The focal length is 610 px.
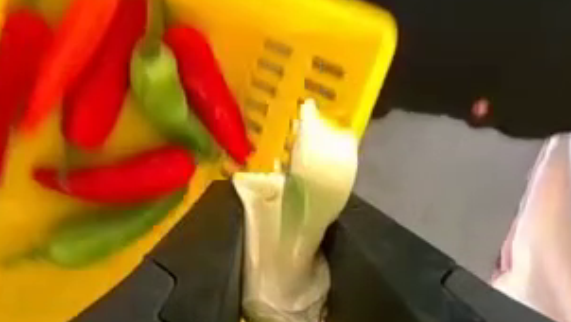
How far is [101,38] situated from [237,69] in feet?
0.16

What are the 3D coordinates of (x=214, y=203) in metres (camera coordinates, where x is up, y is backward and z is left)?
(-0.006, -0.094, 0.011)

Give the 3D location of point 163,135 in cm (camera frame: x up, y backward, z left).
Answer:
(0.8, -19.0, 3.9)

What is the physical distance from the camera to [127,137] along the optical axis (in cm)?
18.8

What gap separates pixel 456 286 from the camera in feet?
0.24

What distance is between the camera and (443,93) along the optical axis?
300 millimetres

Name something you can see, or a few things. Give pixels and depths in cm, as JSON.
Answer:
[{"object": "yellow basket", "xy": [142, 116], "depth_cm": 18.5}]

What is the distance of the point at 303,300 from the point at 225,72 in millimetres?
117

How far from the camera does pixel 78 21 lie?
0.511ft

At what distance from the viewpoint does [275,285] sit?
0.09 meters

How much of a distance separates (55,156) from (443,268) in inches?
5.40

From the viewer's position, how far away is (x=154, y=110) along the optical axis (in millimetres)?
179

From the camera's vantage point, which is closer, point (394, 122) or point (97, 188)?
point (97, 188)

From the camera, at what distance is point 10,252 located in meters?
0.19

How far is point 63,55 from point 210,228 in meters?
0.10

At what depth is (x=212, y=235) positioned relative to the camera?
0.267 feet

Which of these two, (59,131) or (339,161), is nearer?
(339,161)

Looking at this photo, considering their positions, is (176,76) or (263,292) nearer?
(263,292)
